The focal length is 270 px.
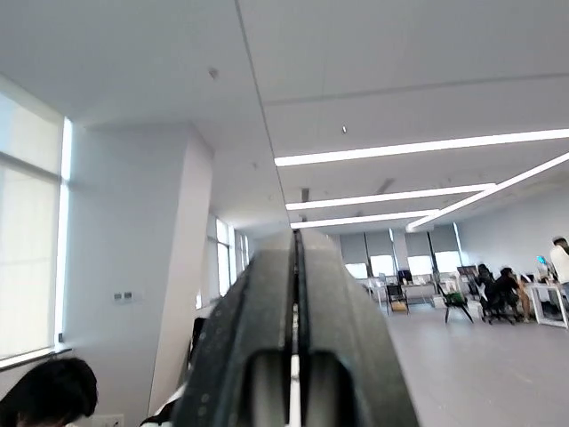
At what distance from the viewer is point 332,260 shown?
72 mm

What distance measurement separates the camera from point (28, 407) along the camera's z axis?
83.7 cm

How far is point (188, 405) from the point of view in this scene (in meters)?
0.05

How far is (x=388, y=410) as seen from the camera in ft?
0.16

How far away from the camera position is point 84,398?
0.90 meters
